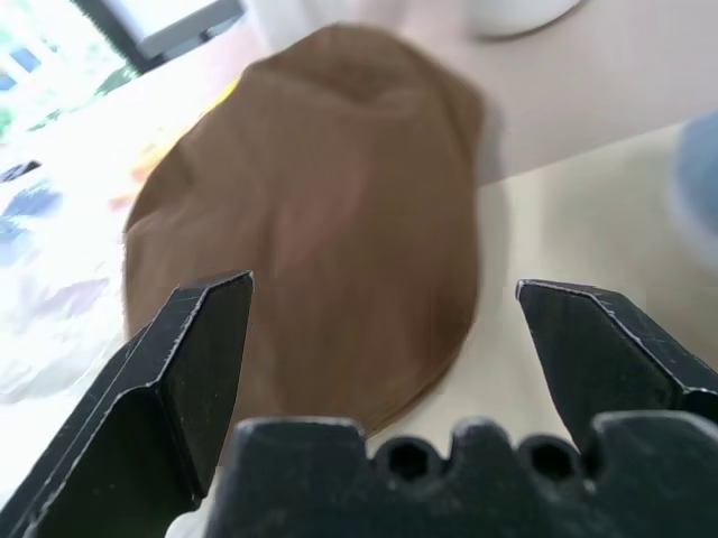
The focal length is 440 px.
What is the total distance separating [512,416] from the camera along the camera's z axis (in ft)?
0.445

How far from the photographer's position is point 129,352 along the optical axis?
64mm

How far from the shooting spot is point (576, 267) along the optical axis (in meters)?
0.157

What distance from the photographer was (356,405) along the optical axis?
15.8 cm

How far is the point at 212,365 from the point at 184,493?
0.020 metres

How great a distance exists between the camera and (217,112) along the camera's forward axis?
0.824 feet

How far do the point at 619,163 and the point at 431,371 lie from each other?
0.113 m

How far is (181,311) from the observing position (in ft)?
0.235

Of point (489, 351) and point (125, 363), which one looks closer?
point (125, 363)

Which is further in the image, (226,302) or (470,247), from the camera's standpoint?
(470,247)

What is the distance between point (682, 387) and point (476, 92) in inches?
7.83

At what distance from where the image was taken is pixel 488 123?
0.739 feet

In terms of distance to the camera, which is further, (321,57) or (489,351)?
(321,57)

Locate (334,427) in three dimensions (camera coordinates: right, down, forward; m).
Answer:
(-0.002, 0.020, 0.055)

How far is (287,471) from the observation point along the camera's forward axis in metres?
0.048

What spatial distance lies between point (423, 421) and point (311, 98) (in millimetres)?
162

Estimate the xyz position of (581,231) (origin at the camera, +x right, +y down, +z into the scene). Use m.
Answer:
(0.086, -0.014, 0.165)
